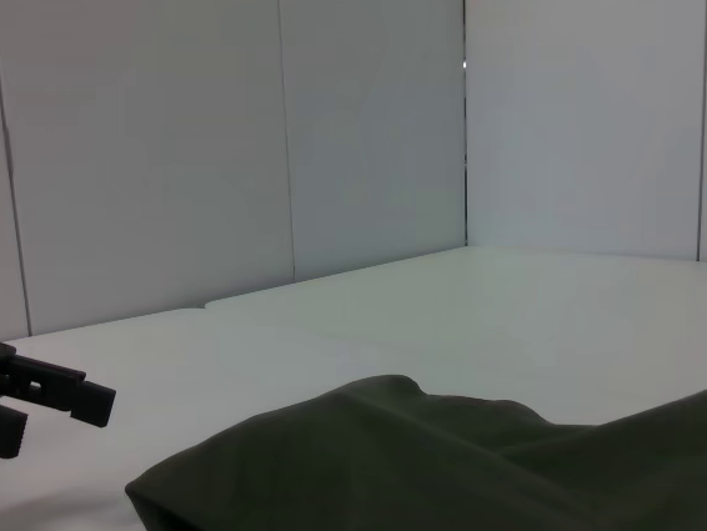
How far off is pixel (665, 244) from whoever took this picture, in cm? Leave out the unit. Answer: 113.5
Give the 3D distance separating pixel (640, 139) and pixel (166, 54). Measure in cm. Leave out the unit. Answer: 68.7
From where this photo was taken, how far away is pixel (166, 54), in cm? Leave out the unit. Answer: 94.0
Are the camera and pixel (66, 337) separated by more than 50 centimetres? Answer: yes
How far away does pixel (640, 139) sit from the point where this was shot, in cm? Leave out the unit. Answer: 113.4
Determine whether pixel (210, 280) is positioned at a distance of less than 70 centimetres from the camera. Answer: no
